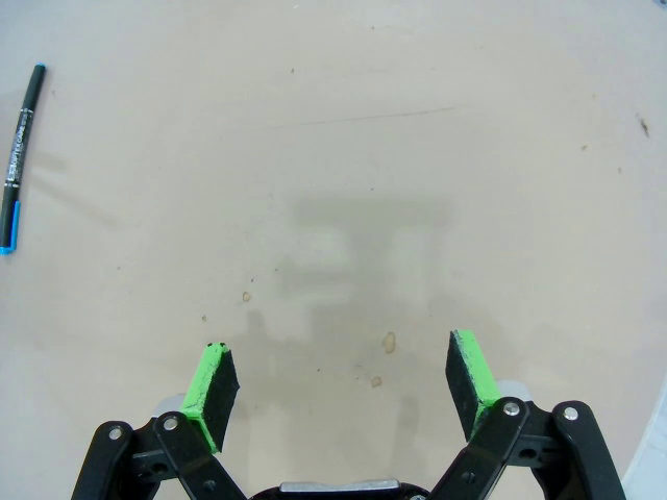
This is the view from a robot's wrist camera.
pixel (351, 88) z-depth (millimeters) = 186
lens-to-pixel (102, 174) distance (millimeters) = 189
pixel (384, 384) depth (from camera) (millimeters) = 192
